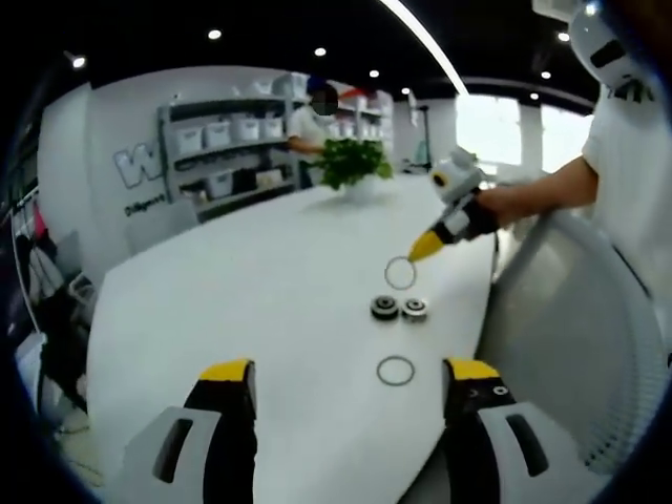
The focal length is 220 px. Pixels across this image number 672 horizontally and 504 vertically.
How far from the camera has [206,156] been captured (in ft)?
6.39

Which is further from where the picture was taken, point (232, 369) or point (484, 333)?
point (484, 333)

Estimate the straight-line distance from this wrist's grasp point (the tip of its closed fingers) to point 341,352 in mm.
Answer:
168

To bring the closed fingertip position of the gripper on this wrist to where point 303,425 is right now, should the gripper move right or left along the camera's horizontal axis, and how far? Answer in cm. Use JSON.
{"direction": "left", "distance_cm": 4.4}

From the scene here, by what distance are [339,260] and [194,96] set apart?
285.1 centimetres

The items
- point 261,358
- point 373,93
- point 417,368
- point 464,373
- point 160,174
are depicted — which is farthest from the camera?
point 373,93

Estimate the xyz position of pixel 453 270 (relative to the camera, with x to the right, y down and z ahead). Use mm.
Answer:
(226, 26, 421)

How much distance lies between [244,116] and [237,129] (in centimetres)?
64.5

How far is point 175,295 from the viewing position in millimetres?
407

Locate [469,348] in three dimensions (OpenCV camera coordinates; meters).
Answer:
(0.168, 0.120, 0.246)

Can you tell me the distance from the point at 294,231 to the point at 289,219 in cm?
15.0

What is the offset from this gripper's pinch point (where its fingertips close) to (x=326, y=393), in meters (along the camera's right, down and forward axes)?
(-0.023, 0.093, 0.101)

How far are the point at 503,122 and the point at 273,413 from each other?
18.585 feet

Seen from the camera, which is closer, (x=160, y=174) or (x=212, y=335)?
(x=212, y=335)

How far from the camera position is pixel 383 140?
409.3 centimetres

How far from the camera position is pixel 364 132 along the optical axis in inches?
142.83

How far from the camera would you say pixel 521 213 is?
0.866 feet

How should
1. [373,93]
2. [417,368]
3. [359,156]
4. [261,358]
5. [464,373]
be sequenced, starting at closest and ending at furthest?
[464,373] < [417,368] < [261,358] < [359,156] < [373,93]

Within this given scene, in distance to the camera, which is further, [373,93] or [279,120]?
[373,93]

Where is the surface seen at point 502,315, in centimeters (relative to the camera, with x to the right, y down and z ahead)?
(26.5, 9.7, 29.5)

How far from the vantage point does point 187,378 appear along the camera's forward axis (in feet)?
0.72

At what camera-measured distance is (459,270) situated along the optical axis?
419mm

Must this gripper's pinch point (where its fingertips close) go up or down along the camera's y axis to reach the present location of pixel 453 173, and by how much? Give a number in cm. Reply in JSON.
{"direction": "up", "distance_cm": 17.9}

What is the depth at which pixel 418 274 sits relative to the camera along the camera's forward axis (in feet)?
1.38

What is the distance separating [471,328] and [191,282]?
0.59m

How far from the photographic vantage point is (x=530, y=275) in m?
0.27

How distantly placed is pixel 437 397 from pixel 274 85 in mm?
3174
